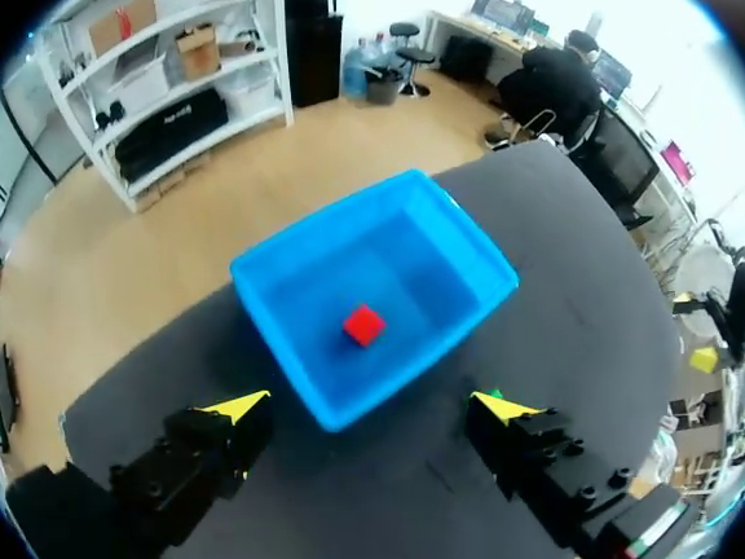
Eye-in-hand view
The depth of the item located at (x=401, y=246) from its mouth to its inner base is 71 mm.
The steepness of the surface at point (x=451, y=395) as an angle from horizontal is 0°.
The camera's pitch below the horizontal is 65°.
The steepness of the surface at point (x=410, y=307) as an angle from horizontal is 0°.
